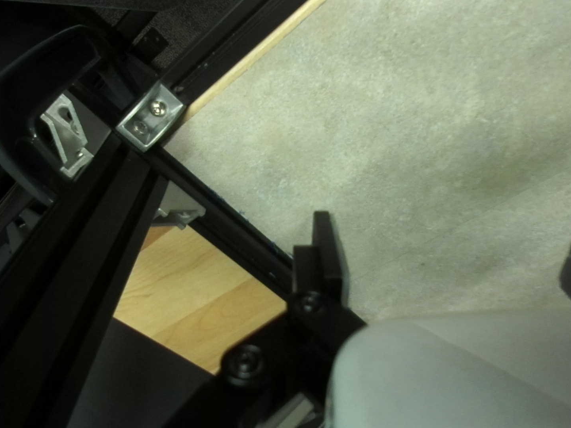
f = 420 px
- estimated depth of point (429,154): 10.0 inches.
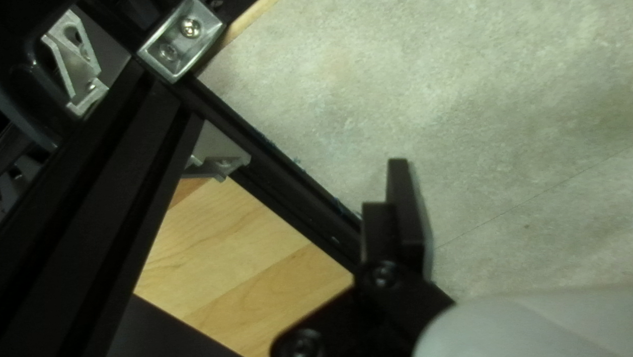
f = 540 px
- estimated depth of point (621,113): 9.9 inches.
